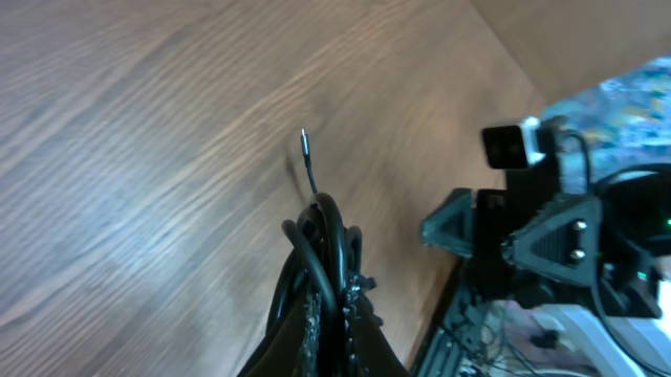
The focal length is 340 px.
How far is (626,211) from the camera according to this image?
29.3 centimetres

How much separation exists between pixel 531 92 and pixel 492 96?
16.9cm

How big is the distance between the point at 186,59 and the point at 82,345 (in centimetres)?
30.1

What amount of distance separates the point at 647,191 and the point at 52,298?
19.69 inches

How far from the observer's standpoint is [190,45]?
394 millimetres

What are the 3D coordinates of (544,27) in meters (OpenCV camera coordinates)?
(0.449, -0.349, 0.728)

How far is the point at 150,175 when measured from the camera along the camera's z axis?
1.106 ft

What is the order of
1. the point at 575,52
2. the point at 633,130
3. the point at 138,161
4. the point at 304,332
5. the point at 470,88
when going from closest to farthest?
the point at 304,332 → the point at 138,161 → the point at 470,88 → the point at 575,52 → the point at 633,130

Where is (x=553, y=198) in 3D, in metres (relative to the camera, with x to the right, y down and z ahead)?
(0.178, 0.008, 0.278)

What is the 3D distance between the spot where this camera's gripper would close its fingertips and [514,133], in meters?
0.26

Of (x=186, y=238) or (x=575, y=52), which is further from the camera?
(x=575, y=52)

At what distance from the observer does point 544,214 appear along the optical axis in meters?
0.24

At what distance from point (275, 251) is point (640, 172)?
35.9cm

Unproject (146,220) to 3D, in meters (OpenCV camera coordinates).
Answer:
(-0.183, 0.030, 0.325)

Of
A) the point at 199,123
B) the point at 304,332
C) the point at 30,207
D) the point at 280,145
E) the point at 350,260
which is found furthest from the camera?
the point at 280,145

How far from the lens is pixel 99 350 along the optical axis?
283mm

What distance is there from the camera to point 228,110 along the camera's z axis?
39.7 centimetres

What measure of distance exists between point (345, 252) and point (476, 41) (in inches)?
30.43

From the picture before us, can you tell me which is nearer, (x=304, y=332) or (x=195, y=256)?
(x=304, y=332)

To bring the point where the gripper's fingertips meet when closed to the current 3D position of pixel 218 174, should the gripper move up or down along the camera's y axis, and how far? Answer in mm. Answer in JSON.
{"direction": "up", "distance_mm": 50}

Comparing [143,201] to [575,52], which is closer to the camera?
[143,201]

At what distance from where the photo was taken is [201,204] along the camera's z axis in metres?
0.35

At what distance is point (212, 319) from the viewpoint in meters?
0.33

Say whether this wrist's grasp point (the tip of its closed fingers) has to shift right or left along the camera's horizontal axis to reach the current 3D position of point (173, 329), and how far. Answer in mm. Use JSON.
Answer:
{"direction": "left", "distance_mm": 150}

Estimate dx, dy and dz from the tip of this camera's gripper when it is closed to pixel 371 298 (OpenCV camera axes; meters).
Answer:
(0.045, 0.106, 0.335)

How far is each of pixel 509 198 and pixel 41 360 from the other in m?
0.41

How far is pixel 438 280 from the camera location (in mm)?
496
